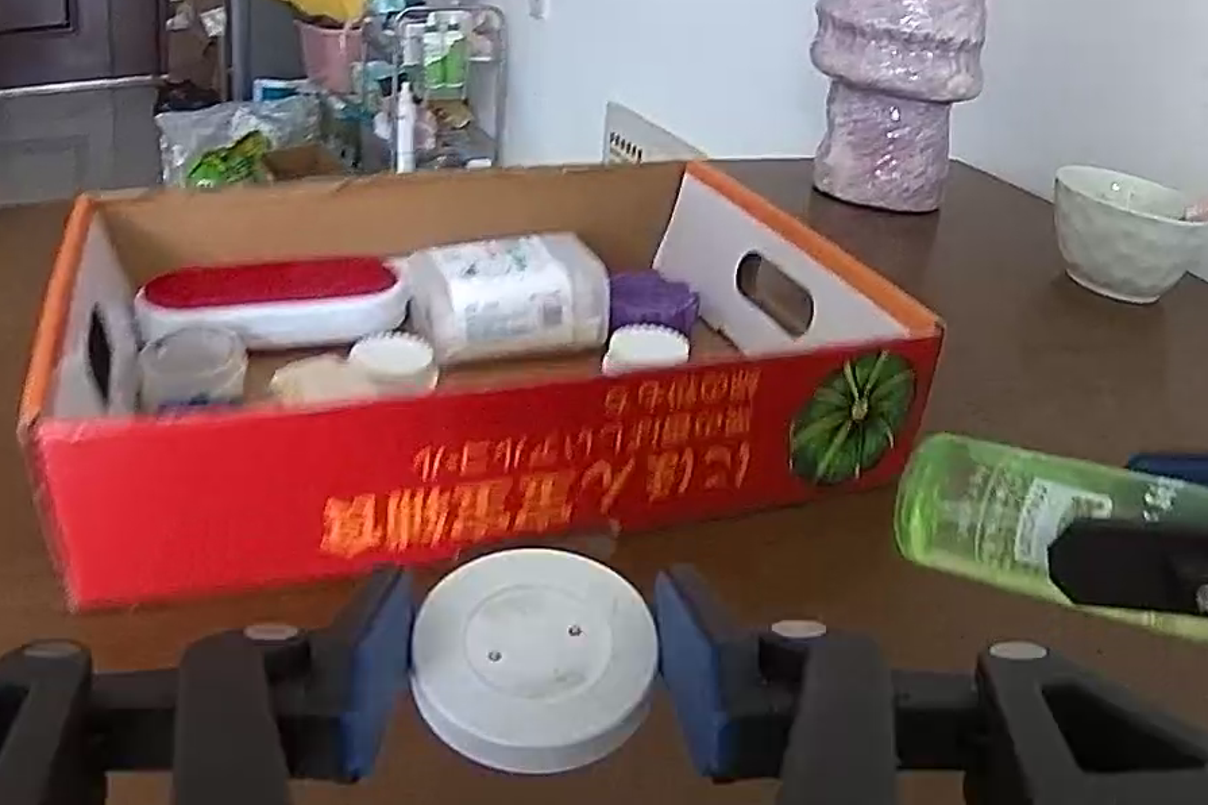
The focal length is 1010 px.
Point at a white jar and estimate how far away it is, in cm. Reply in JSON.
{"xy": [506, 296], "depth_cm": 44.6}
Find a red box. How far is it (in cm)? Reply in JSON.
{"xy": [493, 505], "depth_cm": 32.7}
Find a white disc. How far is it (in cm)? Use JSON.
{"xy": [533, 677], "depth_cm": 13.6}
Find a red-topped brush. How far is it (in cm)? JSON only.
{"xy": [270, 299], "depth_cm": 45.0}
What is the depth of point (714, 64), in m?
1.40
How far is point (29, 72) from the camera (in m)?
4.18
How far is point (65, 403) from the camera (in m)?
0.30
